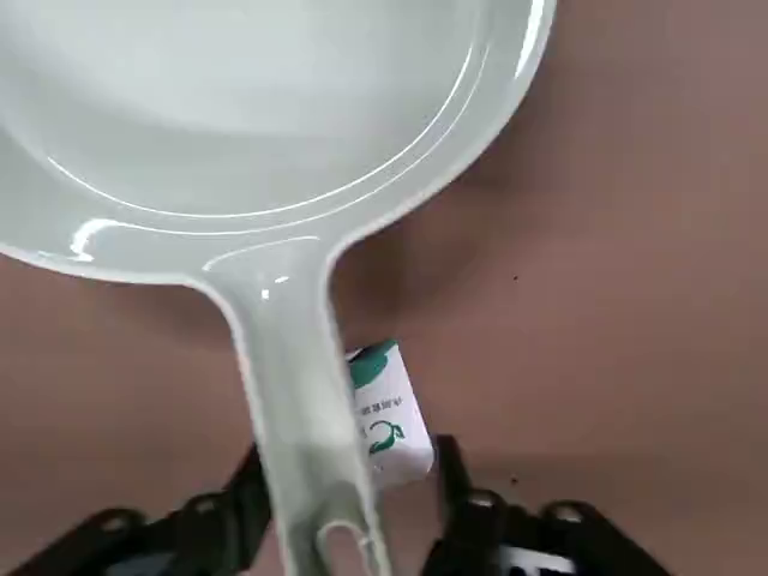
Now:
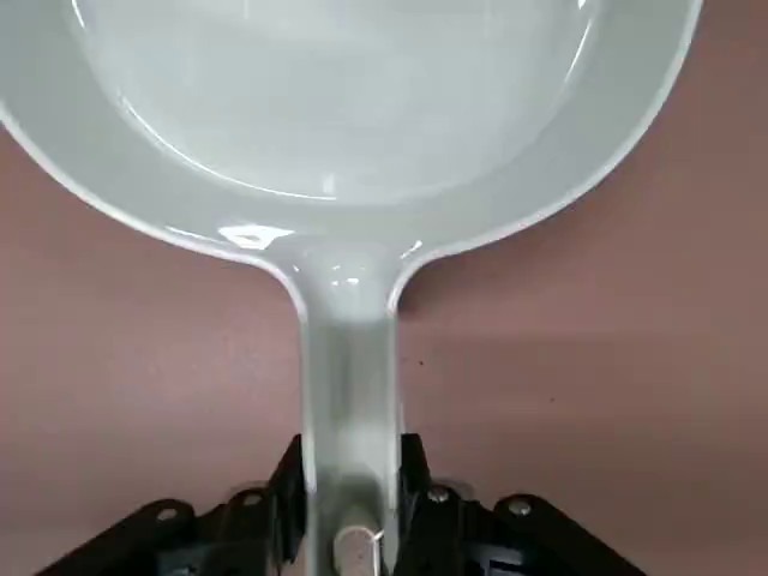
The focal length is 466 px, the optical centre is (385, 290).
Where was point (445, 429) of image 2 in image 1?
[381, 318]
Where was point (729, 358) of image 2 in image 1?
[735, 226]
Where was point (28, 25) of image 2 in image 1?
out of view
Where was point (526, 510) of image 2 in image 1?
on the gripper
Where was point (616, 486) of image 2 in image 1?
[612, 420]
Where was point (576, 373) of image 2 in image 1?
[546, 239]
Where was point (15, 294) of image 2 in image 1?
out of view
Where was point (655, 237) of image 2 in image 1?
[626, 48]
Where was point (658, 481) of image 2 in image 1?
[666, 414]
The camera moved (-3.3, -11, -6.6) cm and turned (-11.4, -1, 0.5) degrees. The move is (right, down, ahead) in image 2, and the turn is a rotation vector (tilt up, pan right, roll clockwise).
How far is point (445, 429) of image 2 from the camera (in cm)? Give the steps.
In image 1: (381, 318)
Lens distortion: small
With the camera's turn undone = (381, 318) rotated by (11.4, 1, -0.5) degrees = (389, 225)
Parallax in y = 225 − 429 = -204 px
Pixels from centre = 225 − 290 = -65 px
Depth = (focal length × move down − pixels from centre × move ahead) ÷ parallax = (466 × (-11) − (-65) × (-6.6)) ÷ (-204) = (-5126 − 429) ÷ (-204) = -5555 ÷ (-204) = 27.2 cm
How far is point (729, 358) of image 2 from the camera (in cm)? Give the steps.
In image 1: (735, 226)
Lens distortion: small
With the camera's turn undone = (735, 226) rotated by (11.4, 1, -0.5) degrees = (765, 123)
Parallax in y = 123 − 358 = -235 px
Pixels from centre = 123 − 290 = -167 px
Depth = (focal length × move down − pixels from centre × move ahead) ÷ parallax = (466 × (-11) − (-167) × (-6.6)) ÷ (-235) = (-5126 − 1102.2) ÷ (-235) = -6228.2 ÷ (-235) = 26.5 cm
